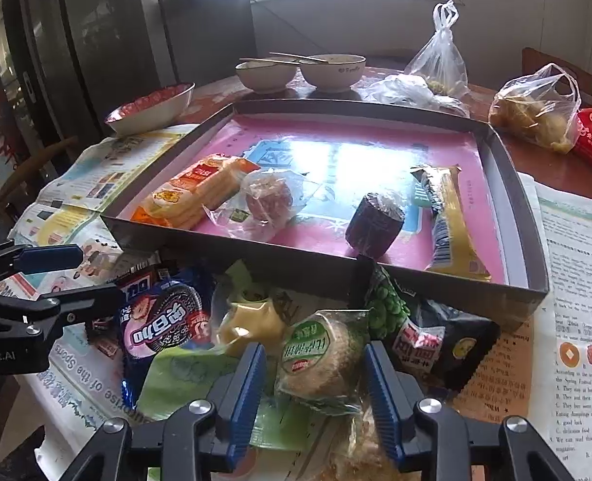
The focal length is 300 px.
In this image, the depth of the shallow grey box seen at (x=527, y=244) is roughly 14.4 cm.
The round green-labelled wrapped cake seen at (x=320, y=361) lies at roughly 10.4 cm from the camera.
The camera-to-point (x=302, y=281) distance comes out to 16.3 cm.
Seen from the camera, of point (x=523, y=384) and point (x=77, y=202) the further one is point (x=77, y=202).
